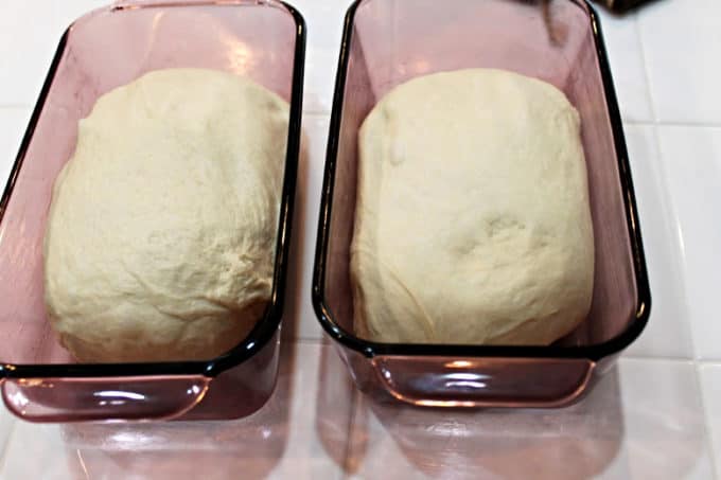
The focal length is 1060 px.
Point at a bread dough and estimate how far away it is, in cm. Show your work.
Pixel: (168, 219)
Endpoints: (112, 361), (223, 73)
Span in the image = √((223 − 112)² + (361 − 73)²) = 309 px
True span ≈ 13.2 cm
Depth = focal length × true span / span in the image = 1060 × 13.2 / 309 = 45.3 cm
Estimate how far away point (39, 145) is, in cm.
49.3
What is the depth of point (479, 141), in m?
0.459
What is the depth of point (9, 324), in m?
0.458
